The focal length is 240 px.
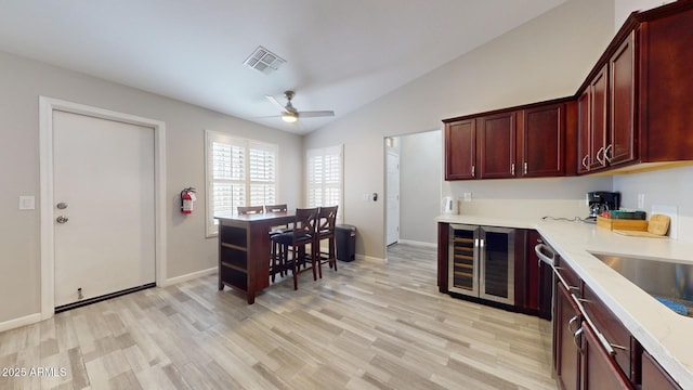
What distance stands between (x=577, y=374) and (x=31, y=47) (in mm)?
4539

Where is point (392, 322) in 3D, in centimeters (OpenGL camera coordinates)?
(45, -124, -231)

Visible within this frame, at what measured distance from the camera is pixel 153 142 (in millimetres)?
3182

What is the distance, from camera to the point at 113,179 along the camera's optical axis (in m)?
2.87

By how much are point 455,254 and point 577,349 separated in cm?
174

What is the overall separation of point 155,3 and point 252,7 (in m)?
0.73

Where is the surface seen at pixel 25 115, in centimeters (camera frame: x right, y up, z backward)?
(-304, 75, -225)

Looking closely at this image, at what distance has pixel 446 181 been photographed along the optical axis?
338 cm

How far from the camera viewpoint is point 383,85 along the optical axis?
3682 millimetres

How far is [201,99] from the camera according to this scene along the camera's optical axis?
3.32 m

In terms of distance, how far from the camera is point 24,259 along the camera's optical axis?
2.27 meters

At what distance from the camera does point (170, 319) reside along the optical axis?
2.38 m

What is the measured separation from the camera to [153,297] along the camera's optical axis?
2850 mm

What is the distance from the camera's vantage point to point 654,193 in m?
1.71

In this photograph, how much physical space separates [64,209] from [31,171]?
0.47 meters

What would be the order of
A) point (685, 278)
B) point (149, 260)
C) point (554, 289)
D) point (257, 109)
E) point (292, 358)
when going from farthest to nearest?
point (257, 109), point (149, 260), point (292, 358), point (554, 289), point (685, 278)

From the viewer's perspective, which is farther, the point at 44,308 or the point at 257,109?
the point at 257,109

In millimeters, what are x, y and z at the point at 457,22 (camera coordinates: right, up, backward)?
(1214, 1890, -2600)

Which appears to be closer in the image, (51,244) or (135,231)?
(51,244)

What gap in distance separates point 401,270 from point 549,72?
315cm

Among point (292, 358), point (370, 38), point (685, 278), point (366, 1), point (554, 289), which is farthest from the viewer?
point (370, 38)

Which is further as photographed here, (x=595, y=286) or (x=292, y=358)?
(x=292, y=358)

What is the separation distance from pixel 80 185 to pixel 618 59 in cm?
488
